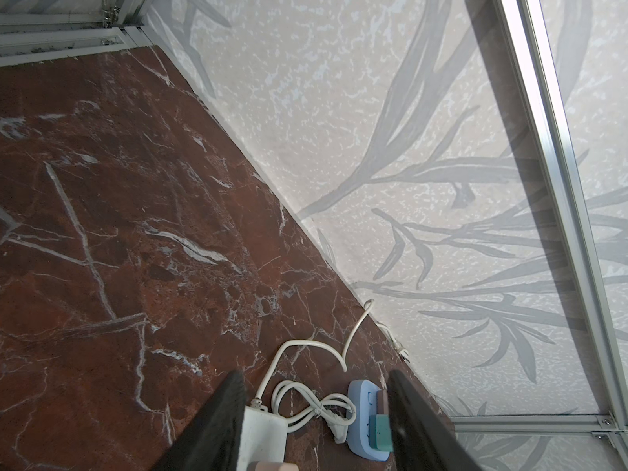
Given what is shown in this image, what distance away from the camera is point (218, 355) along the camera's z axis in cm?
29.8

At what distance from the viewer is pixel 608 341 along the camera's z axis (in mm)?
476

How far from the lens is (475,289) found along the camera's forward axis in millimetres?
542

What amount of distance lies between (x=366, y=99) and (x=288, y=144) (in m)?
0.146

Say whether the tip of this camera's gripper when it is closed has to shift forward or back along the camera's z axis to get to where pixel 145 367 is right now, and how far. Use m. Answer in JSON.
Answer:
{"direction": "forward", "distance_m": 0.147}

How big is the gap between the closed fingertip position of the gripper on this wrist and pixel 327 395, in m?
0.358

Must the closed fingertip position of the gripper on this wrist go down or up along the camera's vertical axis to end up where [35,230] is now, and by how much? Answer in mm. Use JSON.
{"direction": "up", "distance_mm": 54}

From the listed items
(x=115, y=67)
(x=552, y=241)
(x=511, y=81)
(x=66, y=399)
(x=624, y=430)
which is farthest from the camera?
(x=624, y=430)

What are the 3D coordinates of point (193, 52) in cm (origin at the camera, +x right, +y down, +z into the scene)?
(-18.7, -26.6, 41.1)

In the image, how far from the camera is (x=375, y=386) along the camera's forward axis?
18.39 inches

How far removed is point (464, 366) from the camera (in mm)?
690

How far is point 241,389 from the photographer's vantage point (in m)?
0.090

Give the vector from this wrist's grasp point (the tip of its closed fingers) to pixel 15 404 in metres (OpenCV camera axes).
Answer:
(-0.199, 0.054, 0.084)

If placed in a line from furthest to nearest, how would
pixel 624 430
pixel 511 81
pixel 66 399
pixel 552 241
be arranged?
pixel 624 430 > pixel 552 241 > pixel 511 81 > pixel 66 399

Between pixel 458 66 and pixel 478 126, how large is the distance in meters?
0.084

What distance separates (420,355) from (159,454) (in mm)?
648

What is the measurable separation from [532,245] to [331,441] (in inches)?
17.73

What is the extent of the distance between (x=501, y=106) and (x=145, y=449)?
532mm

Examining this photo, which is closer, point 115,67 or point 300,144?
point 115,67

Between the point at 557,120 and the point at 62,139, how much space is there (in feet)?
1.751

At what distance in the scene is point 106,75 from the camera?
11.95 inches

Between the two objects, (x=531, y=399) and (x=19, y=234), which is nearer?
(x=19, y=234)

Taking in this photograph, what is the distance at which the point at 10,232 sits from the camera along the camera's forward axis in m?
0.203

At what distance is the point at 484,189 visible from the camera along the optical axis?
424 mm

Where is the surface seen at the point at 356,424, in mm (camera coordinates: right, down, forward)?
(67, 273, 408)

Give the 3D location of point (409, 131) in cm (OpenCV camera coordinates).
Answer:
(14.7, -14.9, 40.1)

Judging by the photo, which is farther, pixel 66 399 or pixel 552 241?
pixel 552 241
